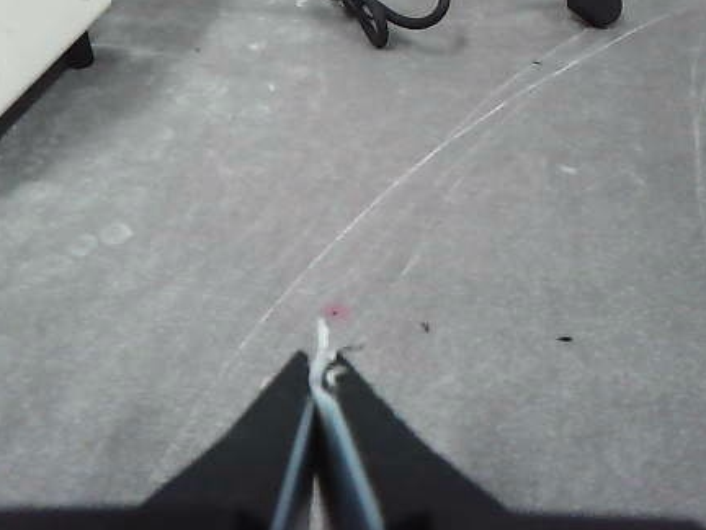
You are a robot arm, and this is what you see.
How much is the distance from point (509, 355) to point (486, 170)?
A. 7.8in B. 4.9in
B

what depth is point (469, 419) at
A. 16.6in B. 10.1in
B

Compute the depth of point (308, 494) in camera coordinates.
A. 4.5in B. 1.4in C. 2.6in
A

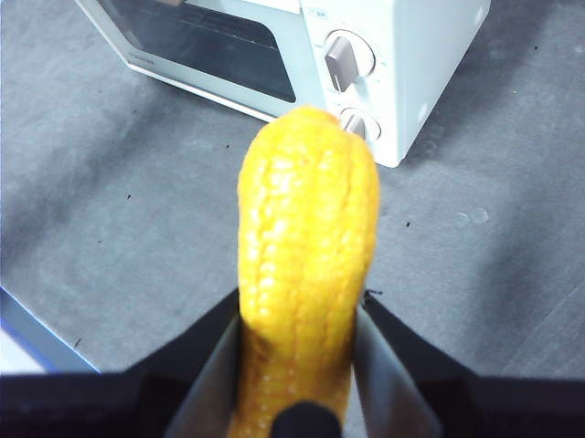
How much is the distance from point (67, 196) to point (47, 195) (inches)?
1.1in

what depth is point (423, 257) at
A. 14.2in B. 7.2in C. 55.8in D. 28.2in
A

Compute the depth of point (67, 196) in camera coordinates.
A. 30.5in B. 18.8in C. 11.6in D. 49.5in
B

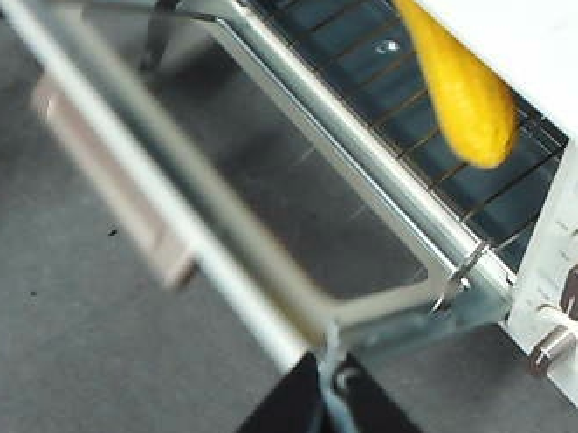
How much is the distance from point (278, 2) to point (250, 203)?
A. 2.7in B. 1.3in C. 5.4in D. 10.9in
C

what depth is point (278, 2) at
A. 6.7in B. 20.5in C. 11.7in D. 3.9in
B

Compute the depth of point (203, 425) in camera coordinates.
A. 8.1in B. 16.7in C. 4.0in D. 1.9in
B

